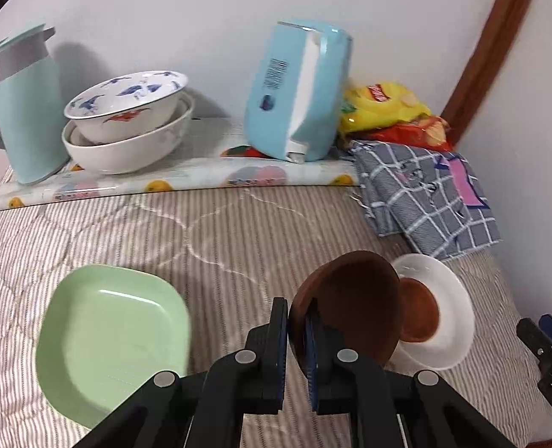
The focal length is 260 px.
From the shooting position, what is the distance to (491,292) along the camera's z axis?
0.307m

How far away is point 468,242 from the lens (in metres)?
0.347

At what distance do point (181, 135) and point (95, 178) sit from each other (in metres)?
0.133

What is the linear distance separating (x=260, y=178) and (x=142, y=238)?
162 millimetres

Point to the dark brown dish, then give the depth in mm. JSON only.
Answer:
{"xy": [351, 305], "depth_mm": 129}

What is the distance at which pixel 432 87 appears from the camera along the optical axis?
47.4 centimetres

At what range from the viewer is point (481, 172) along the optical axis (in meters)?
0.481

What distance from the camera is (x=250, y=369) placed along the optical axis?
0.068 m

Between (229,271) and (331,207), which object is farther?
(331,207)

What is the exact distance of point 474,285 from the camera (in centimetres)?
30.7

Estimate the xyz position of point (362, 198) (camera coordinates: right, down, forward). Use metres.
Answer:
(0.128, -0.039, 0.373)

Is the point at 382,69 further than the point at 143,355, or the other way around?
the point at 382,69

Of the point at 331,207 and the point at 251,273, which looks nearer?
the point at 251,273

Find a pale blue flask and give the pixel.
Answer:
[28, 105]

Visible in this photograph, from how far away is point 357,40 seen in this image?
381mm

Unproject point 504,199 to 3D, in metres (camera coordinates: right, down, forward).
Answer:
(0.511, -0.066, 0.422)

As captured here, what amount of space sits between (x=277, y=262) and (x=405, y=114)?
1.134ft

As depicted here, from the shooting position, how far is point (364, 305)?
129 millimetres

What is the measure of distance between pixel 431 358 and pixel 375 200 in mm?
210

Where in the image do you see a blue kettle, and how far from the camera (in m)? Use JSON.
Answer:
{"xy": [298, 93], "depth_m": 0.299}
